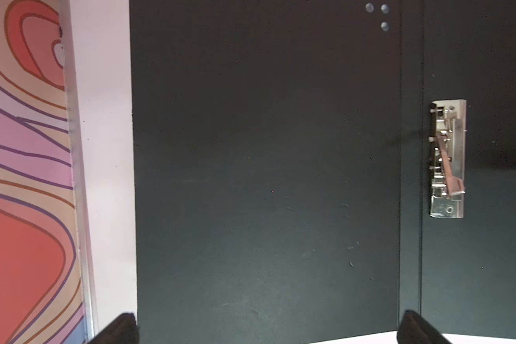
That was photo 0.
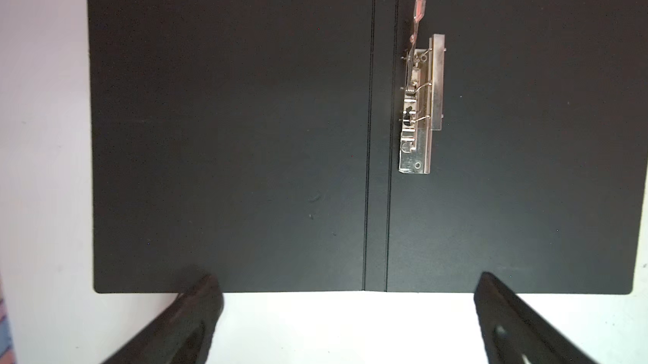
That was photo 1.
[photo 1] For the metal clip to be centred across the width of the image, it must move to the left.
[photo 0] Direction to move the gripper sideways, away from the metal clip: left.
